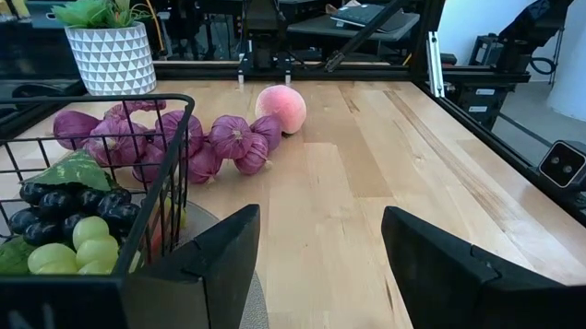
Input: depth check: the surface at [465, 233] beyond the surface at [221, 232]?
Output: Yes.
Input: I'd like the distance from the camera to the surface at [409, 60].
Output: 71.3 centimeters.
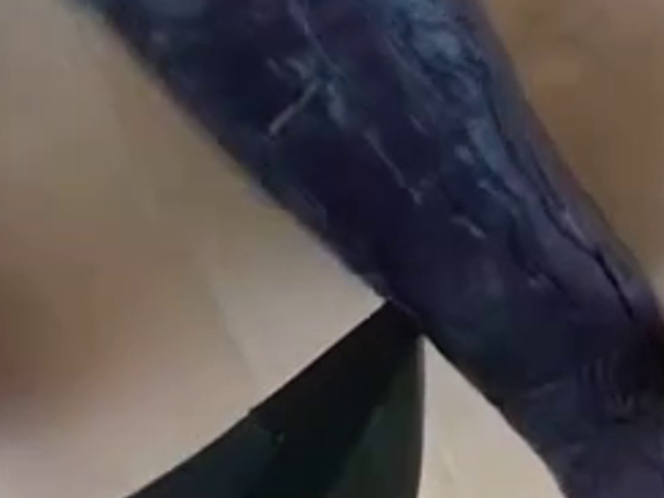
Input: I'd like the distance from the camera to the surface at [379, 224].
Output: 9.5 centimeters.
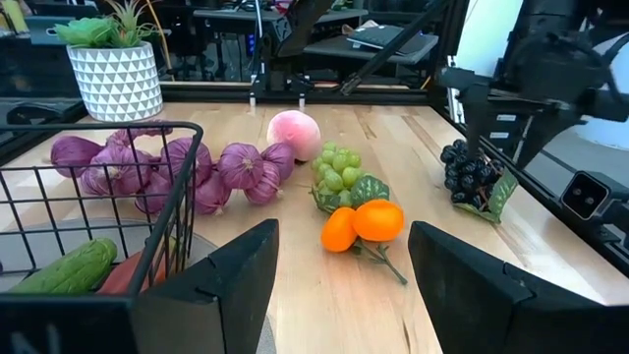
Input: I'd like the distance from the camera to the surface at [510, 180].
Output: 35.3 centimeters.
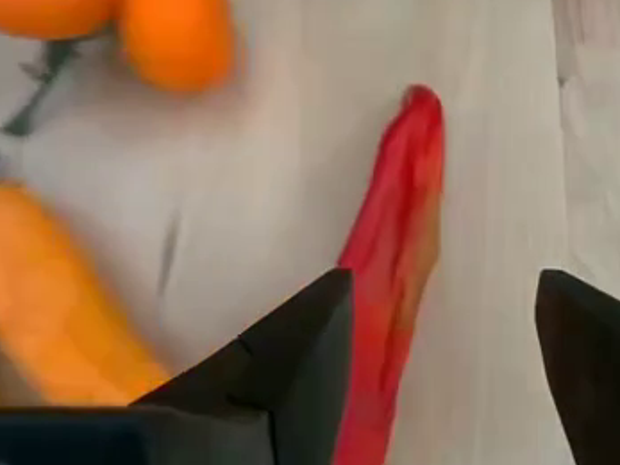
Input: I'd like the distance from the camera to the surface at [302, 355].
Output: 7.7 centimeters.
